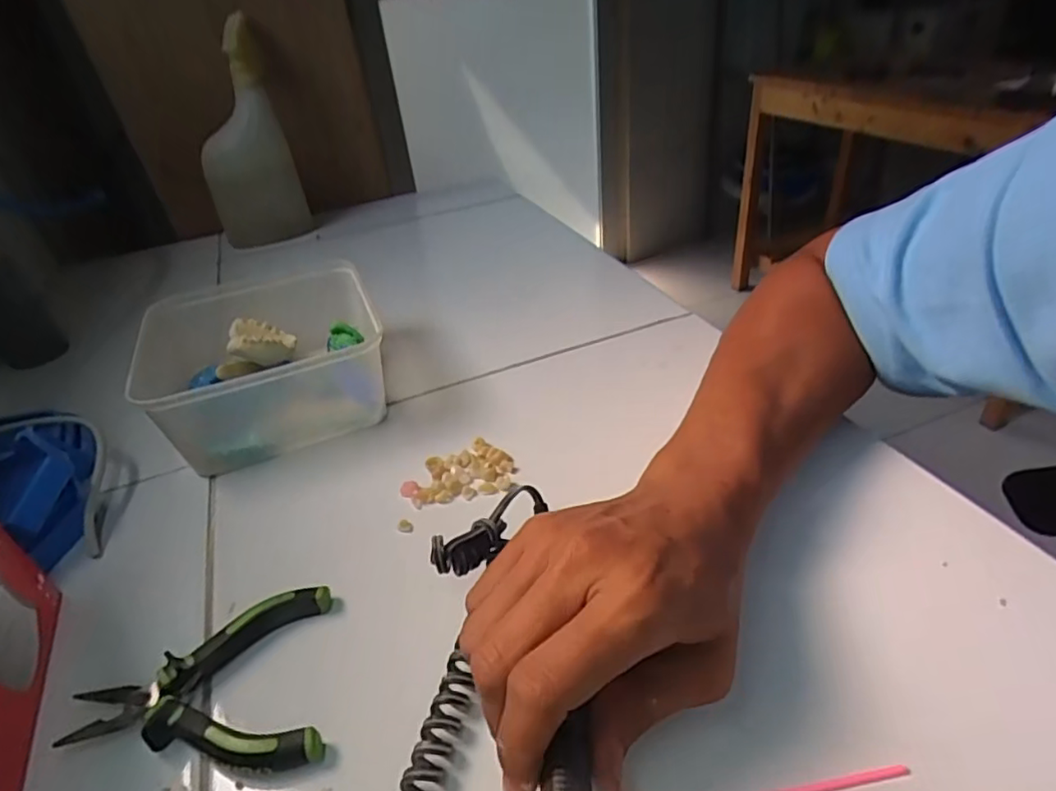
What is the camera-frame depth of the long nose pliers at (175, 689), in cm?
27.5
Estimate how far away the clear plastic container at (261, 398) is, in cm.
47.5
